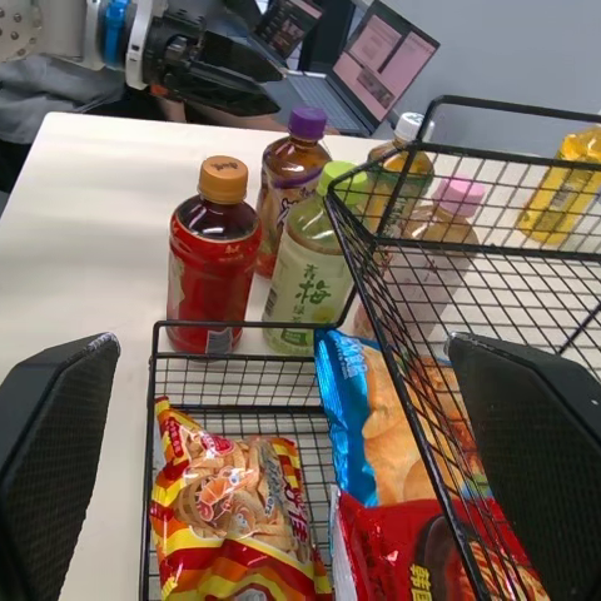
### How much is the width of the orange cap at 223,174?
2.8 cm.

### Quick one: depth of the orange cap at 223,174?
28.8 cm.

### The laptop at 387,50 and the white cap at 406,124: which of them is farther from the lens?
The laptop.

